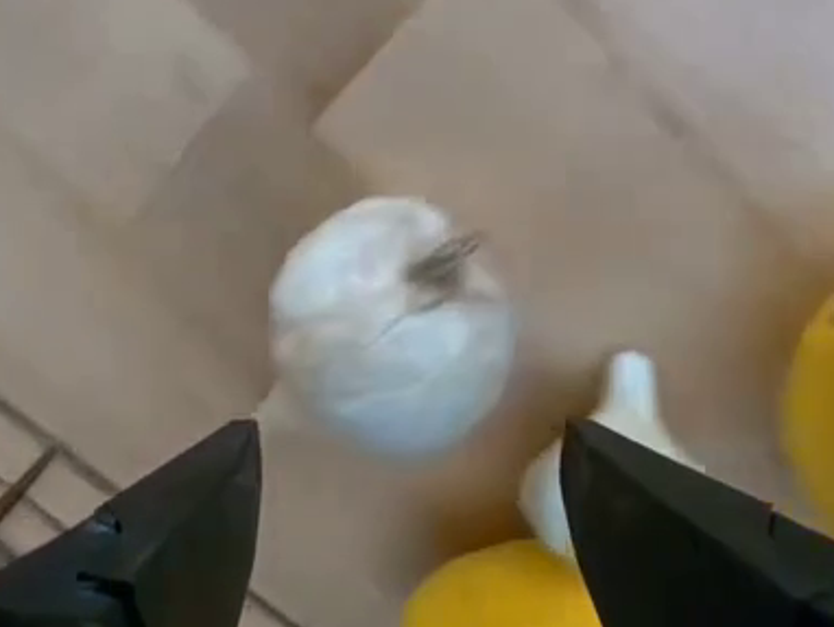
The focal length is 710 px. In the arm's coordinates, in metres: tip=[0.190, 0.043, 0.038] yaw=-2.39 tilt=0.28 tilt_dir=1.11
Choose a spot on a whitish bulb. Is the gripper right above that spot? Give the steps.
Whitish bulb: pixel (389, 350)
Spot straight below the gripper: (457, 344)
Gap right in the image ≈ -0.007 m
Gap up in the image ≈ 0.012 m
Image right, in the arm's axes = (cos(yaw), sin(yaw)) = (cos(-2.39), sin(-2.39)) = (-0.731, -0.683)
Image up, in the arm's axes = (-sin(yaw), cos(yaw)) = (0.683, -0.731)
Move = gap right × image right + gap up × image up = -0.007 × (-0.731, -0.683) + 0.012 × (0.683, -0.731) = (0.013, -0.004) m
New position = tip + move = (0.190, 0.043) + (0.013, -0.004) = (0.203, 0.039) m
Length of the move = √(0.013² + (-0.004)²) = 0.014 m
Lined up (within 0.02 m)? 0.014 < 0.02, so yes
